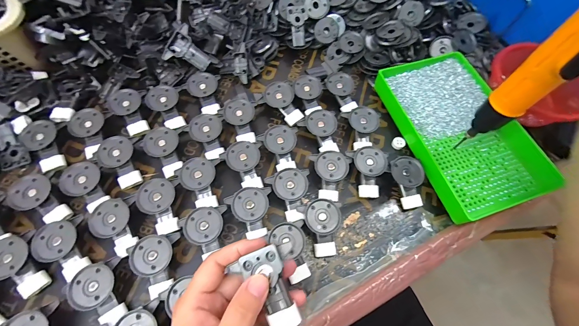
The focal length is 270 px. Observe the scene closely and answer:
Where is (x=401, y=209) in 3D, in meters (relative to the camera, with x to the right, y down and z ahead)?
(0.151, 0.062, 0.365)

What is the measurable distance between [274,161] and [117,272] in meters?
0.230

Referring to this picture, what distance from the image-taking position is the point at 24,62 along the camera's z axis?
0.378m

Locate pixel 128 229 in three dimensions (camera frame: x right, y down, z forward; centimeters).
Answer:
(-19.2, 7.9, 32.0)

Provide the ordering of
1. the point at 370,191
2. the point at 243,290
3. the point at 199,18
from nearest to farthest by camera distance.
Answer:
the point at 243,290
the point at 370,191
the point at 199,18

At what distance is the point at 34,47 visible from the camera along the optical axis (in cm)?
37.2

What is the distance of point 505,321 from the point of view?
2.815 feet

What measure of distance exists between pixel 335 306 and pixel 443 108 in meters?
0.323

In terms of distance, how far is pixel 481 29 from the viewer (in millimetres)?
456

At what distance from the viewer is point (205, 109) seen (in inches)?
15.77

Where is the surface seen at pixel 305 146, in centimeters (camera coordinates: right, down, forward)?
(2.4, -2.4, 40.2)

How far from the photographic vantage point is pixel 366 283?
0.319 m

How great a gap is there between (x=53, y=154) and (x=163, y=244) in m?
0.206

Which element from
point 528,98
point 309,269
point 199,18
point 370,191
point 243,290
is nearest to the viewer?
point 243,290

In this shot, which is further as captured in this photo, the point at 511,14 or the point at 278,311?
the point at 511,14

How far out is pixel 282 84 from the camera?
40.5cm

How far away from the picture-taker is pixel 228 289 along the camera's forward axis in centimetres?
23.1

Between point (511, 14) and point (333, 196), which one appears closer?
point (333, 196)

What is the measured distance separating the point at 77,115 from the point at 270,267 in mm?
346

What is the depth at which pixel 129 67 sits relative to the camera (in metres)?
0.424

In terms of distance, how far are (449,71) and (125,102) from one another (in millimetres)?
493

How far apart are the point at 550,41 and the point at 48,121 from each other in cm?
55.6

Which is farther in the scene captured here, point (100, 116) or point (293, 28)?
point (293, 28)
